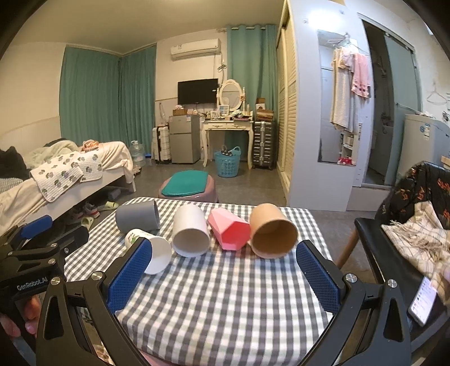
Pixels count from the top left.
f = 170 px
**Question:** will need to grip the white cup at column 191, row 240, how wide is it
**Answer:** 6.5 cm.

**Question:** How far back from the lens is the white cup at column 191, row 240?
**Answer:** 31.4 cm.

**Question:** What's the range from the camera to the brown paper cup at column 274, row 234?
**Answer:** 34.7 cm.

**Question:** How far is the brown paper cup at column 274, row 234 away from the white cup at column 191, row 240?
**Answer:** 17.0 cm.

